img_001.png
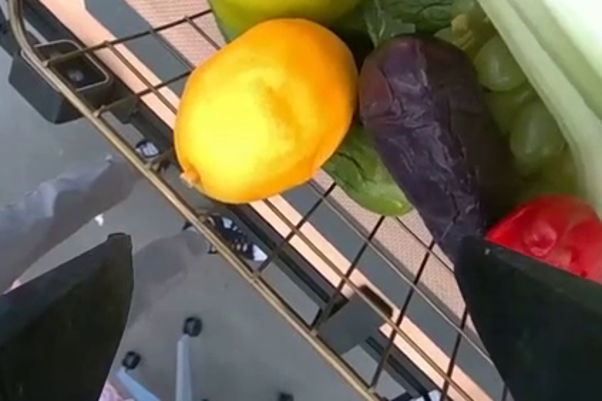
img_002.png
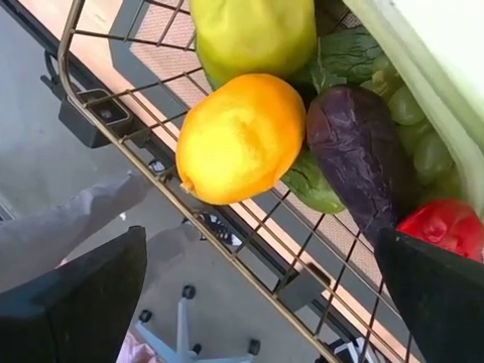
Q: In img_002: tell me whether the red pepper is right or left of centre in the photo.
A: right
